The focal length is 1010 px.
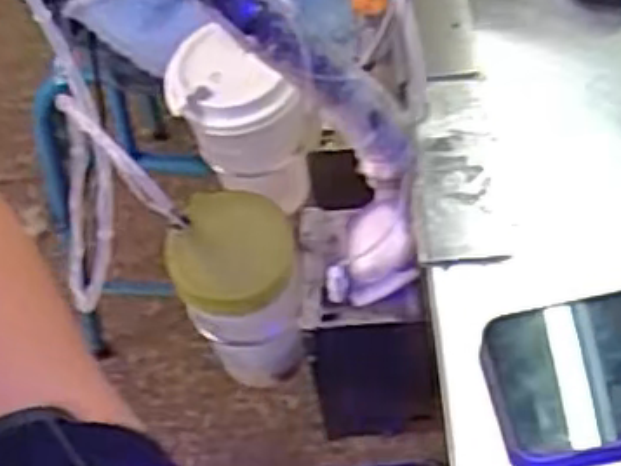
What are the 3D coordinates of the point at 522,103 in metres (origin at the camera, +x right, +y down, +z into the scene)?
(0.126, -0.077, 0.596)

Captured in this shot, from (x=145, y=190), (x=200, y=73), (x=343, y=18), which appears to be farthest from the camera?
(x=343, y=18)

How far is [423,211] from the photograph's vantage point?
0.567 m

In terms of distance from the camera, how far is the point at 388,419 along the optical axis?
27.66 inches

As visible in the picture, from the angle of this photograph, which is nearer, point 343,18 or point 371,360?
point 371,360

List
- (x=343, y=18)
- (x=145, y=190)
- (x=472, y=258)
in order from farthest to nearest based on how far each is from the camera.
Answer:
(x=343, y=18)
(x=145, y=190)
(x=472, y=258)

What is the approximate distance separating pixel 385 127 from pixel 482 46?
116mm

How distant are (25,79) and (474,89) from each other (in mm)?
1424

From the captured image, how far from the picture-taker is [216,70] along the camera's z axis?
2.176ft

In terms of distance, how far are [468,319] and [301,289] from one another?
12.2cm

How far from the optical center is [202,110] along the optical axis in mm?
661

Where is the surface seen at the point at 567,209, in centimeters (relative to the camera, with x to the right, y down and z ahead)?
(14.1, -1.3, 54.8)

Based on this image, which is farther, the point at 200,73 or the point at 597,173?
the point at 200,73

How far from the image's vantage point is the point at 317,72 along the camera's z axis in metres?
0.514

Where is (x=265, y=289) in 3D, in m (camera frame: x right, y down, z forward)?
(-0.026, 0.033, 0.588)

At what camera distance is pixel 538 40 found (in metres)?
0.632

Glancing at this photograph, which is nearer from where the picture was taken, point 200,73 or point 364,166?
point 364,166

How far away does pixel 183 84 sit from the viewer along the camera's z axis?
0.670m

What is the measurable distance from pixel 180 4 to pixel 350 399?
35.9 centimetres

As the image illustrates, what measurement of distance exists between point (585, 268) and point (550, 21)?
0.196 meters

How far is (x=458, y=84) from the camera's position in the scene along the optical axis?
0.625 m

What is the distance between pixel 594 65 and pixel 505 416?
24.4 centimetres

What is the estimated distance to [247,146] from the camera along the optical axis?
68.6 cm
